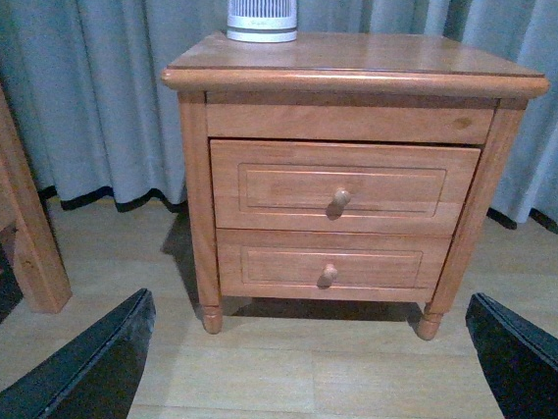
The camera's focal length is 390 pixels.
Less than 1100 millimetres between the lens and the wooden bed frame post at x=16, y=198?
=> yes
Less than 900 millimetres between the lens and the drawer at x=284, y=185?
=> yes
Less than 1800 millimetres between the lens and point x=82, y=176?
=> yes
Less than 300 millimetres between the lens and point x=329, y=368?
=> no
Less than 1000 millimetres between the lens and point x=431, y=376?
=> yes
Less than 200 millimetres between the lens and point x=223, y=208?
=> no
